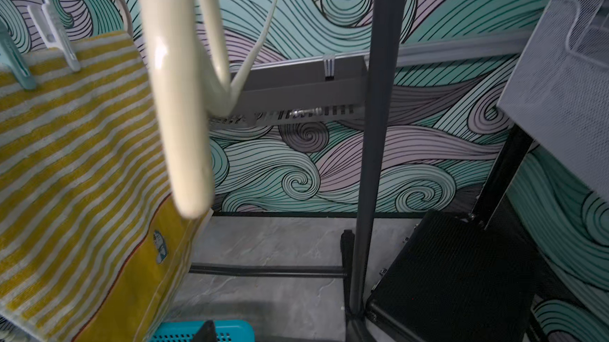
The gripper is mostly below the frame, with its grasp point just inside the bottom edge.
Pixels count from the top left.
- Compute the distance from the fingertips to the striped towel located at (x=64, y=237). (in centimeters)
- 26.3 cm
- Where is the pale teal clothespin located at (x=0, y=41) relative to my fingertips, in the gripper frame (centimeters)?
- 23.7 cm to the left, 11.0 cm up, 17.1 cm forward
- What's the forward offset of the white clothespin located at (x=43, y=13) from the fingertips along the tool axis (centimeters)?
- 23.4 cm
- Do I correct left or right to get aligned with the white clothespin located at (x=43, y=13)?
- left
